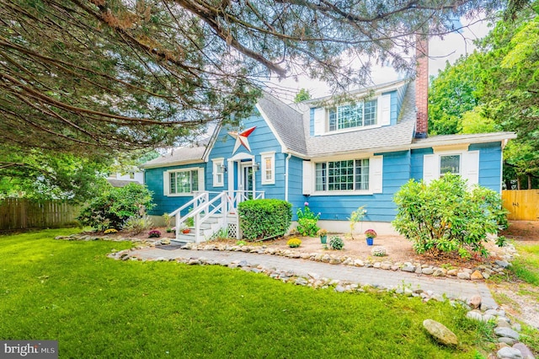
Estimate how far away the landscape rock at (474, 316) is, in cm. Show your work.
Edges: (466, 313), (485, 319)
Actual size ≈ 23.2 cm
Apparent size = √((485 − 466)² + (319 − 313)²) = 20 px
Focal length ≈ 240 px
Distance = focal length × actual size ÷ apparent size = 240 × 23.2 ÷ 20 = 278.4 cm
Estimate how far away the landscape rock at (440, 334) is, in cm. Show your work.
Edges: (424, 319), (456, 345)
Actual size ≈ 41.8 cm
Apparent size = √((456 − 424)² + (345 − 319)²) = 41 px
Distance = focal length × actual size ÷ apparent size = 240 × 41.8 ÷ 41 = 244.7 cm
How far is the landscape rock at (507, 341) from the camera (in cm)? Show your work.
Edges: (498, 338), (514, 343)
Actual size ≈ 17.1 cm
Apparent size = √((514 − 498)² + (343 − 338)²) = 17 px
Distance = focal length × actual size ÷ apparent size = 240 × 17.1 ÷ 17 = 241.4 cm
